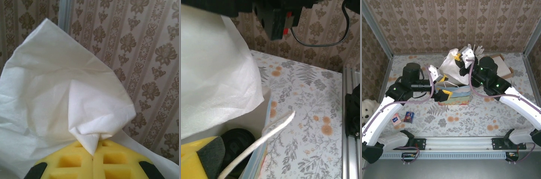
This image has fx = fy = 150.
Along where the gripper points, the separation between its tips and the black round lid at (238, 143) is 15cm.
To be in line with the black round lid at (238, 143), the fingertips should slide 11cm to the left.
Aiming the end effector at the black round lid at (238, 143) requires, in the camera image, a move down.
